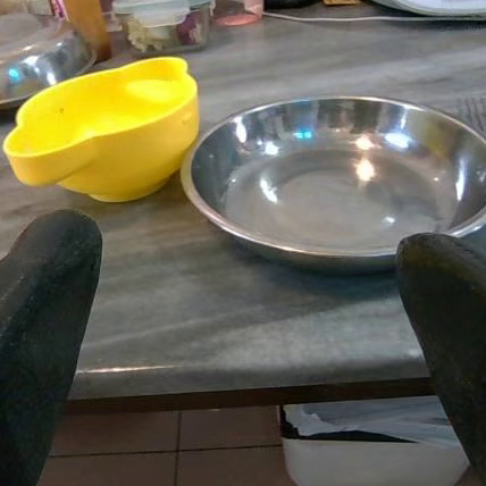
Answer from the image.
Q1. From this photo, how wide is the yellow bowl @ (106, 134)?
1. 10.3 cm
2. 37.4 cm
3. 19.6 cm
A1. 1.

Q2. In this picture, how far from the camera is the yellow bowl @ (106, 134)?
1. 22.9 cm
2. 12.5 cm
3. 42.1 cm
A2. 1.

